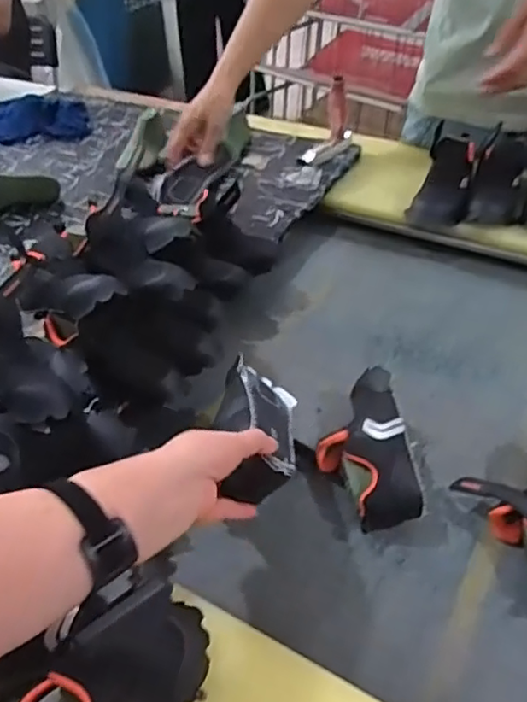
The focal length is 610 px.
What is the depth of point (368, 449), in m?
0.67
